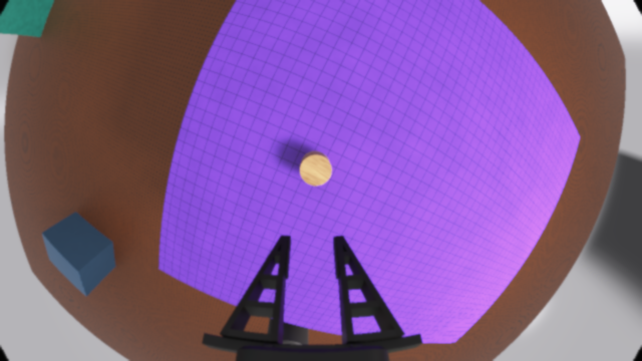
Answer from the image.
Work out how far the cylinder at <315, 168> is from the camera's viewpoint. Reply in plain English.
Around 0.247 m.
Work out how far the spot at pixel <121, 215> is from the camera's viewpoint. Reply in plain English.
Around 1.136 m.
Work out how far the spot at pixel <254, 350> is from the camera's viewpoint. Reply in plain English.
Around 0.061 m.
Work out how far the spot at pixel <259, 323> is from the camera's viewpoint. Reply in plain English.
Around 1.436 m.
Work out how far the spot at pixel <136, 20> is from the camera's viewpoint. Reply in plain English.
Around 0.783 m.
